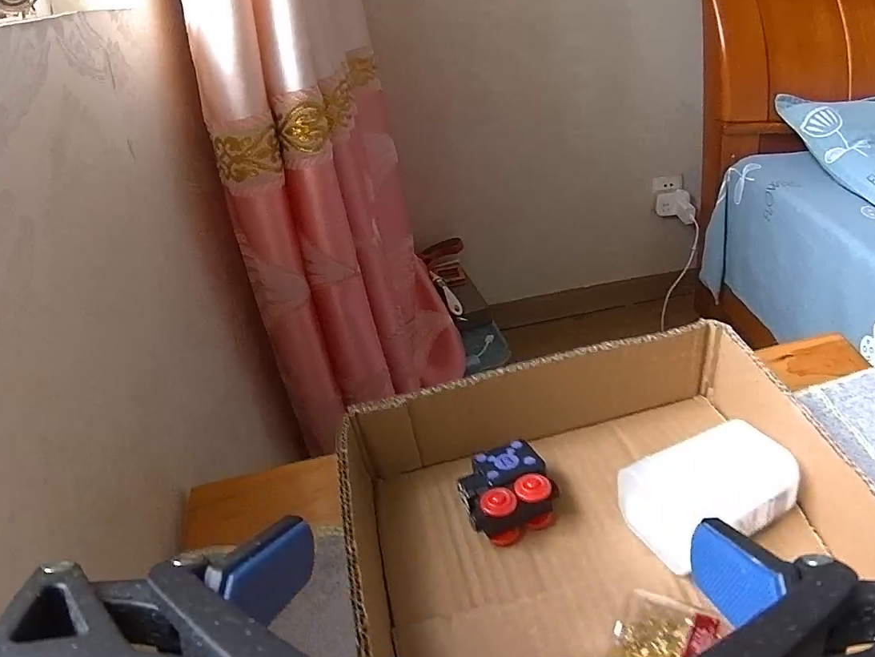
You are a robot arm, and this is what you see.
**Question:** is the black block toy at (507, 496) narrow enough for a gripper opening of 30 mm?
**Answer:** No.

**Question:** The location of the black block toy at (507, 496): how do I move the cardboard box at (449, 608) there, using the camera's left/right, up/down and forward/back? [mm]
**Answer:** Right by 31 mm, up by 58 mm, forward by 21 mm.

